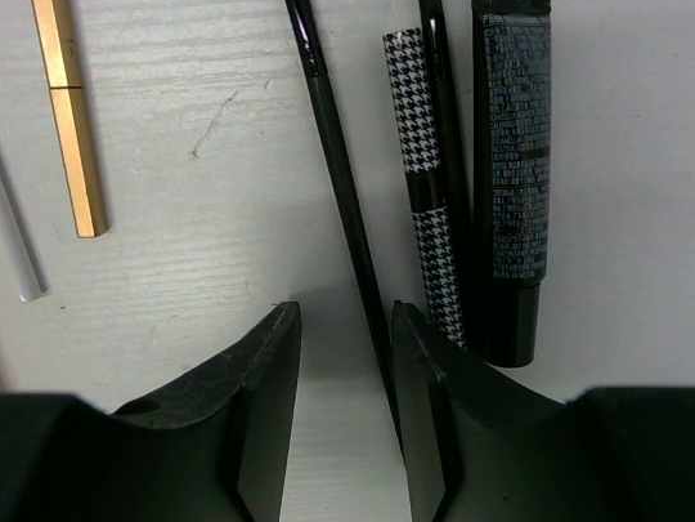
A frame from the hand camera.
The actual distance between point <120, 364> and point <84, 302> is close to 2.2 cm.
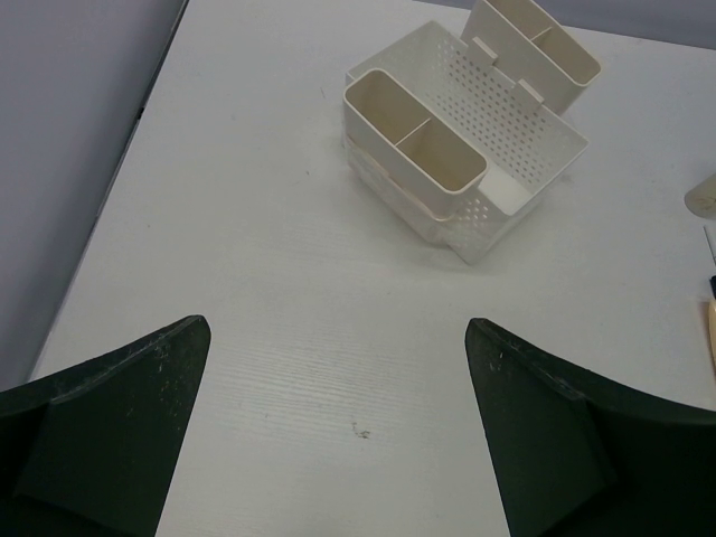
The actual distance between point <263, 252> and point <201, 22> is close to 33.0 cm.
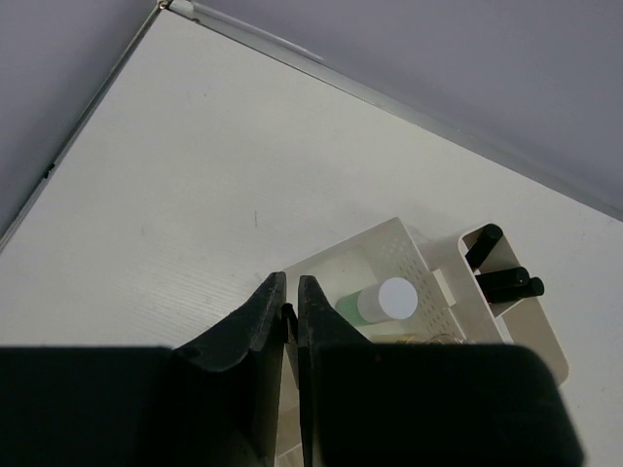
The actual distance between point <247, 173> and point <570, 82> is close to 33.9 cm.
